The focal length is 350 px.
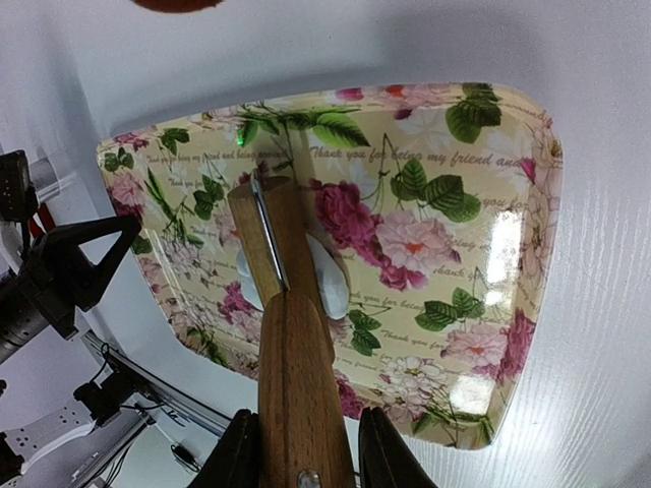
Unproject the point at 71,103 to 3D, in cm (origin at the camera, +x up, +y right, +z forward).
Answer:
(12.0, -21.0, 23.1)

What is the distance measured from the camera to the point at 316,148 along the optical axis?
143 mm

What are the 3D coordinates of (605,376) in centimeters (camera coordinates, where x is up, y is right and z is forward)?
(-6.7, 14.5, 12.7)

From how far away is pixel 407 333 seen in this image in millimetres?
174

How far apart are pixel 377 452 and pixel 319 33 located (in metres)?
0.136

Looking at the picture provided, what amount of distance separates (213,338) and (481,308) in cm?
23.7

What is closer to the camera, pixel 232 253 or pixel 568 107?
pixel 568 107

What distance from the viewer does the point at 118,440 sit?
2.513ft

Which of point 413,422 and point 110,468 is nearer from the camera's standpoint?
point 413,422

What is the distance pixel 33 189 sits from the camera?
0.228 metres

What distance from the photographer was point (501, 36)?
3.46 inches

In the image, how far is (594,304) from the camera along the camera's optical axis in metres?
0.115

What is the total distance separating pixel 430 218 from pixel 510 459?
20.4 centimetres

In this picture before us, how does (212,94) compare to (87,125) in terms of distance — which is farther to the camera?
(87,125)

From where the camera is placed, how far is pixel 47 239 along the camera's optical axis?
8.43 inches

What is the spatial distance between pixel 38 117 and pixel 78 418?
50.5 centimetres

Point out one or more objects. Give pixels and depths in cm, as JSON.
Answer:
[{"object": "wooden roller", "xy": [280, 245], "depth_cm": 13.7}]

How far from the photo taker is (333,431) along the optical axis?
7.8 centimetres
